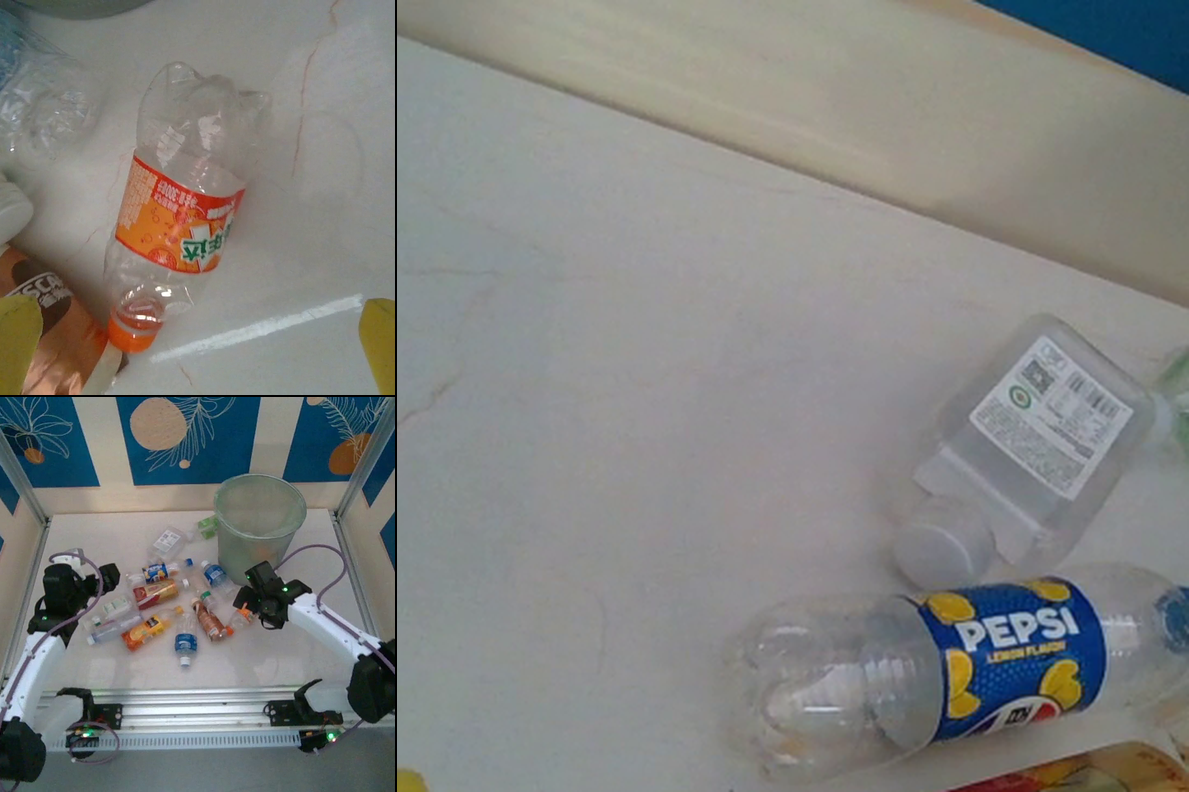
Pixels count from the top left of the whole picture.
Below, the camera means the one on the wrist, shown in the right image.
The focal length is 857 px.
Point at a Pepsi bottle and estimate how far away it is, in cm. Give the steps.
Position in the image: (996, 660)
Edges: (967, 588), (1000, 730)
Apparent size = √((1000 - 967)² + (730 - 588)²) = 146 px
True size ≈ 5.3 cm
Distance = focal length · true size / apparent size = 857 · 5.3 / 146 = 31.1 cm
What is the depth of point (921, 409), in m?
0.447
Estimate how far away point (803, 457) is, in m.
0.400
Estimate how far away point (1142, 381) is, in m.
0.527
